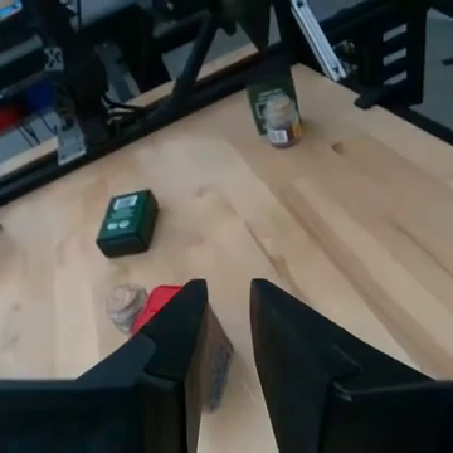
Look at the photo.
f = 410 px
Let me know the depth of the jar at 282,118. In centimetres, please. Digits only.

50.4

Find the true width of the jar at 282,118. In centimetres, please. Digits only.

4.3

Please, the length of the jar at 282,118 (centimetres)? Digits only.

6.5

